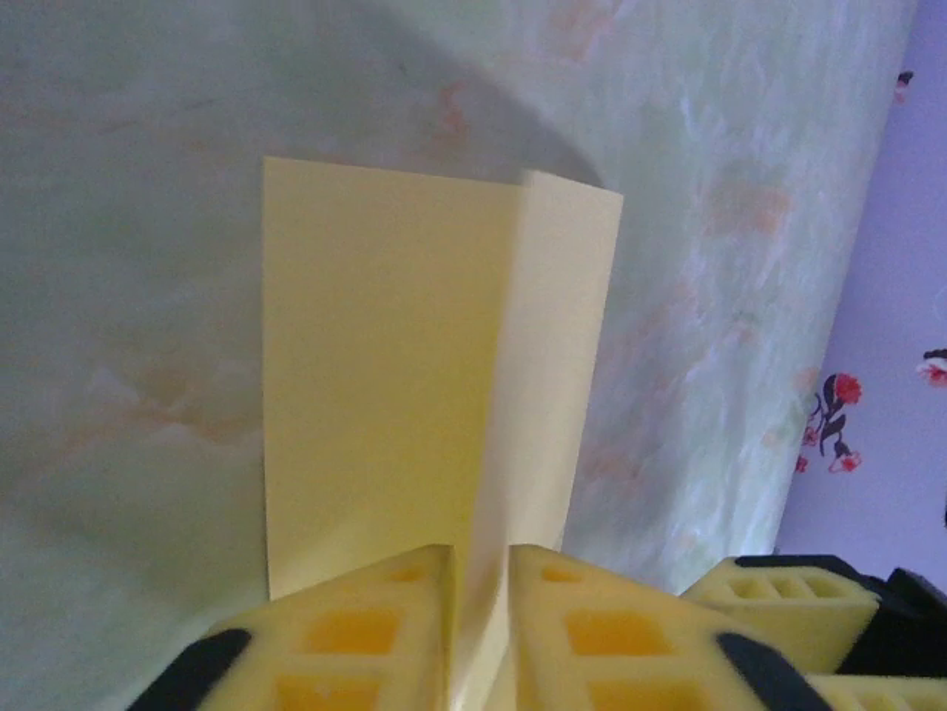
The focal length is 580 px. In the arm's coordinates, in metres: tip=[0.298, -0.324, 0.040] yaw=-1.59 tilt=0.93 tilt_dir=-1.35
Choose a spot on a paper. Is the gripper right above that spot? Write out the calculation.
Paper: pixel (432, 304)
Going straight down, the gripper lands at: (383, 489)
Error right in the image ~ 0.013 m
Error up in the image ~ 0.033 m
Image right, in the arm's axes = (cos(yaw), sin(yaw)) = (cos(-1.59), sin(-1.59)) = (-0.019, -1.000)
Image up, in the arm's axes = (-sin(yaw), cos(yaw)) = (1.000, -0.019)
Move = error right * image right + error up * image up = 0.013 * (-0.019, -1.000) + 0.033 * (1.000, -0.019) = (0.033, -0.014) m
Target = tip + move = (0.298, -0.324) + (0.033, -0.014) = (0.331, -0.338) m
Length of the move = sqrt(0.033**2 + (-0.014)**2) = 0.036 m
Lined up (within 0.02 m)? 0.036 >= 0.02, so no
